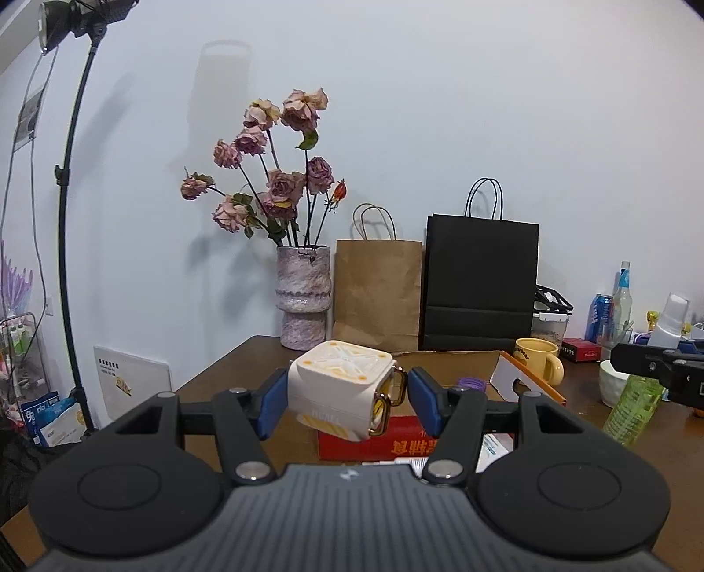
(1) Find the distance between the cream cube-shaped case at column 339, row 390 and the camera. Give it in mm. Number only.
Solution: 131
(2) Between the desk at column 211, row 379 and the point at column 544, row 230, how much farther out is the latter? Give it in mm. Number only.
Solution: 176
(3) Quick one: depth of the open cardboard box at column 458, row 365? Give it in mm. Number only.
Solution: 565
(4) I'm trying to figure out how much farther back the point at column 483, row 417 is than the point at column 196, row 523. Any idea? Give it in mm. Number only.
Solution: 43
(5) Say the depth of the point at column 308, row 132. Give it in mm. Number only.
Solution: 525
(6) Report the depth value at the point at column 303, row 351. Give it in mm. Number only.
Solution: 740
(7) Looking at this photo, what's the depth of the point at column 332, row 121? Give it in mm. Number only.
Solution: 762
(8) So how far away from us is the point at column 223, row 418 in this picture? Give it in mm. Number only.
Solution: 80
